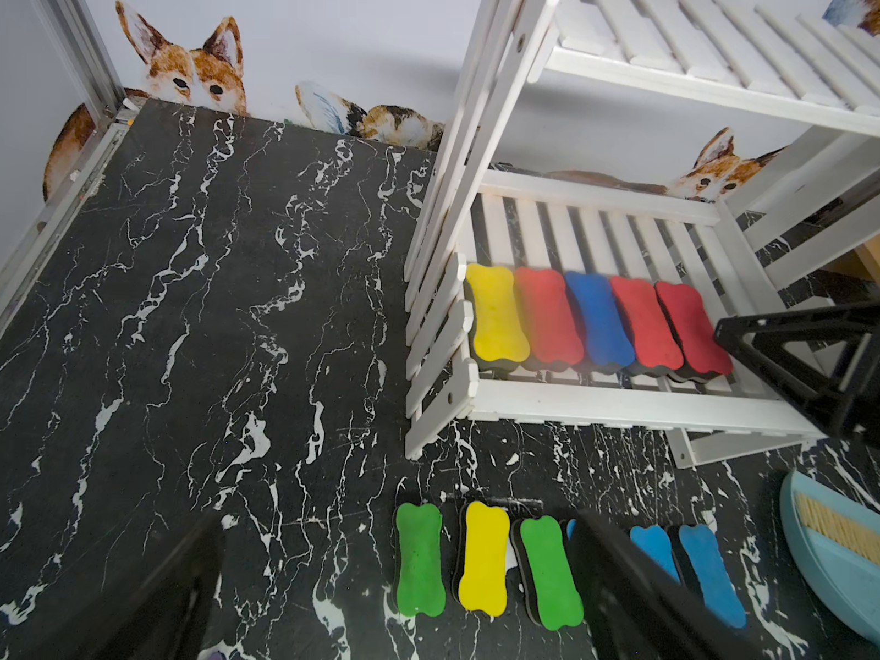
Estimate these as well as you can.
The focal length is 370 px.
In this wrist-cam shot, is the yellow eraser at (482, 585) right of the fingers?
Yep.
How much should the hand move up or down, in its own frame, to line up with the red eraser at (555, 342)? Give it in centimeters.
Down: 3.2cm.
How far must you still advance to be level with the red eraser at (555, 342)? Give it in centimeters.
14.7cm.
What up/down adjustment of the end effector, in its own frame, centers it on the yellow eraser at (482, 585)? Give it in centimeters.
Down: 21.4cm.
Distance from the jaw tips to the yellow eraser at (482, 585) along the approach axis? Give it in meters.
0.108m.
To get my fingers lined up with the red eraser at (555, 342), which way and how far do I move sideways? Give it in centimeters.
Right: 10.2cm.
